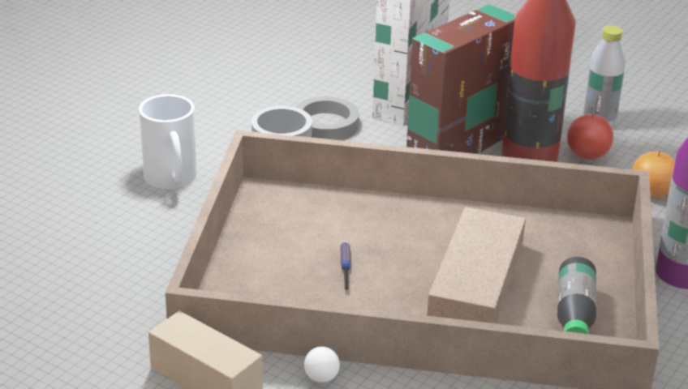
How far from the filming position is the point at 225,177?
1.935 m

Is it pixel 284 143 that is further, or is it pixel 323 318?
pixel 284 143

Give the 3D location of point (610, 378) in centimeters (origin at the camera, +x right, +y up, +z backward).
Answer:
(32.2, -22.3, -167.1)

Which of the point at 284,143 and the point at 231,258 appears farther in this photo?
the point at 284,143

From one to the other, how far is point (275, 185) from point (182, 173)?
0.138m

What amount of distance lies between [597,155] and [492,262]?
14.88 inches

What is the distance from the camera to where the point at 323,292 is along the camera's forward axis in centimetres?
183.0

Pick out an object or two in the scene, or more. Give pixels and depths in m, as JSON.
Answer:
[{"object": "box", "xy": [461, 83], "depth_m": 2.027}]

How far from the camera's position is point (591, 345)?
1.648m

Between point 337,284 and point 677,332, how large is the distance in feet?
1.466

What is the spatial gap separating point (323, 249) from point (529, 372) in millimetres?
370

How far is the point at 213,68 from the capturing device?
2.351 m

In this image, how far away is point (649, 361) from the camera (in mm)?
1648

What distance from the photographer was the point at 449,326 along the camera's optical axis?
1.665 metres

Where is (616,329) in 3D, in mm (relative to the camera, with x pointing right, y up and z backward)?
(350, -174, -1781)

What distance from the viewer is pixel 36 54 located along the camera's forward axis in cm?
237.7

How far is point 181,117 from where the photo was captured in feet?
6.728

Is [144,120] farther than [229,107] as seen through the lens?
No
